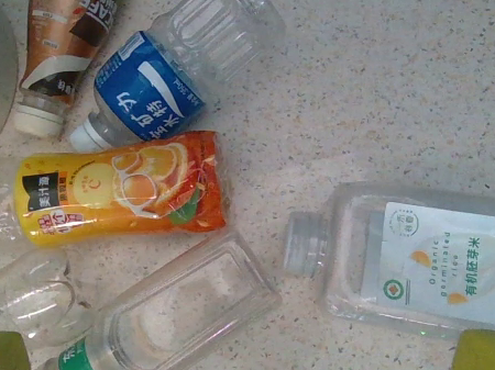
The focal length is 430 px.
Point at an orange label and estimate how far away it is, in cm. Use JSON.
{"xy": [151, 186], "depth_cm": 25.1}
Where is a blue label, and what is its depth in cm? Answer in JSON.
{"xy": [141, 89], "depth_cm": 26.6}
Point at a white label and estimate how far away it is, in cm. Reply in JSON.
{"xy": [466, 266], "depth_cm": 24.1}
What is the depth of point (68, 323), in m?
0.261
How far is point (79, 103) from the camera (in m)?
0.330
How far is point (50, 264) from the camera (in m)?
0.262
